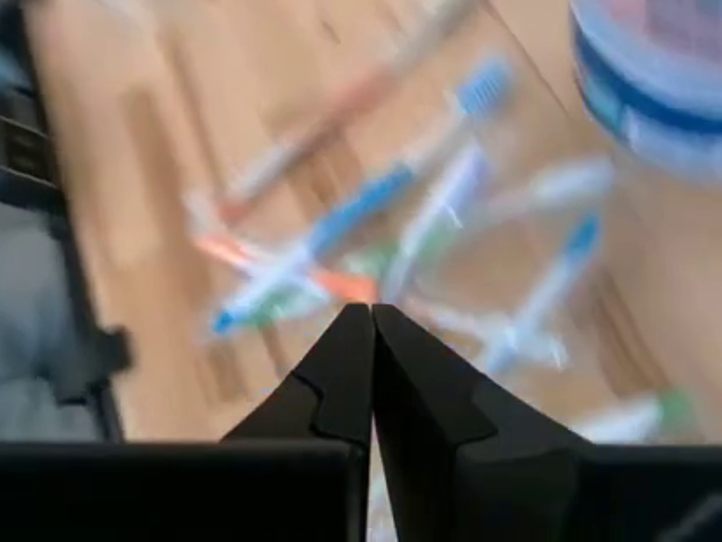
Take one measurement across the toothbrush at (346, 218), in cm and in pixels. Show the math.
Real span: about 18.5 cm
Edge pixels: (228, 329), (507, 70)
Span in the image = sqrt((507 - 228)^2 + (329 - 70)^2) = 381 px
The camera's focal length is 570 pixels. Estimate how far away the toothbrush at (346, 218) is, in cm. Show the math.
Distance = focal length * real span / span in the image = 570 * 18.5 / 381 = 27.7 cm
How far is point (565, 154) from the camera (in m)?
0.247
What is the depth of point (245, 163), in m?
0.319
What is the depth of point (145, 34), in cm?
38.2
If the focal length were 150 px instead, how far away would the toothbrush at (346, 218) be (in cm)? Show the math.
Distance = focal length * real span / span in the image = 150 * 18.5 / 381 = 7.3 cm
